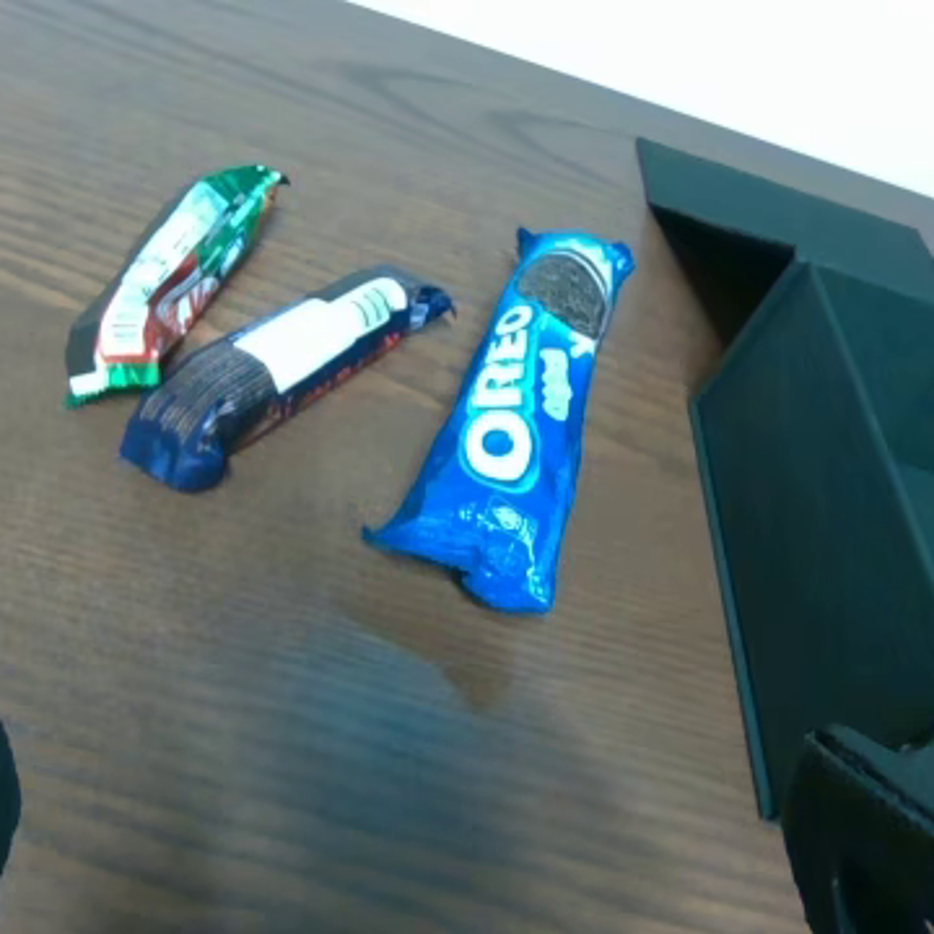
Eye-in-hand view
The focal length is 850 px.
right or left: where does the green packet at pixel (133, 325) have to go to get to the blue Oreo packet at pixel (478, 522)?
right
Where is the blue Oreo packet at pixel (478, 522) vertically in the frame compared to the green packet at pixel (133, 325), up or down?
down
